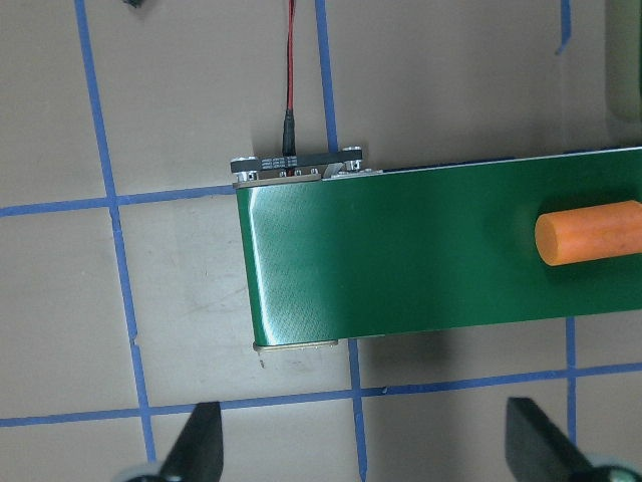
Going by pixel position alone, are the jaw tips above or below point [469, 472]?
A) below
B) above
B)
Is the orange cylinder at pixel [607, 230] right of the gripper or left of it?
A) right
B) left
A)
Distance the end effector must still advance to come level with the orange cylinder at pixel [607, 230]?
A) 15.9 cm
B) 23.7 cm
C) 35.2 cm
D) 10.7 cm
B)
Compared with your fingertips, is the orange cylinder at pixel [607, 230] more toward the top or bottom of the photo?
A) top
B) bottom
A)
